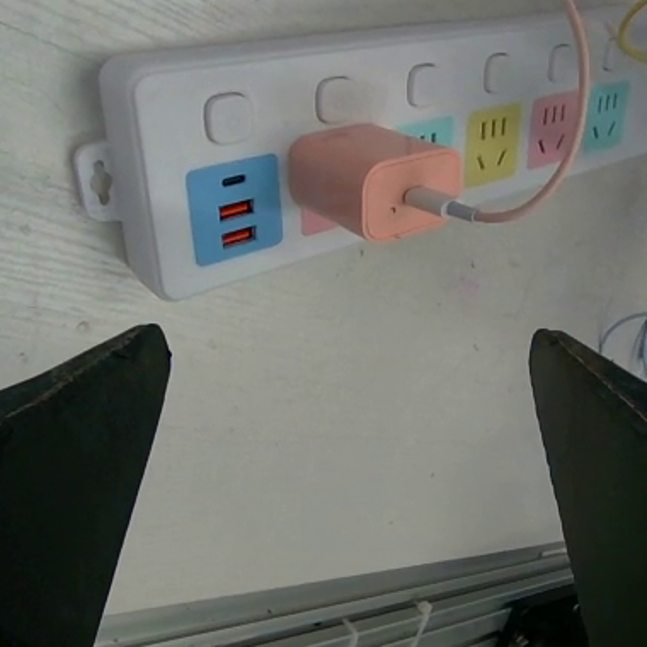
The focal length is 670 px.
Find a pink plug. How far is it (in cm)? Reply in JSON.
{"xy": [366, 183], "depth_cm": 20.3}
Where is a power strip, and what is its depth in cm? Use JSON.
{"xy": [162, 109], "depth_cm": 19.8}
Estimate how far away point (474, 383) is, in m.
0.408
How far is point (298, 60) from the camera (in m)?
0.222
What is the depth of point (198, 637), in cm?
35.0
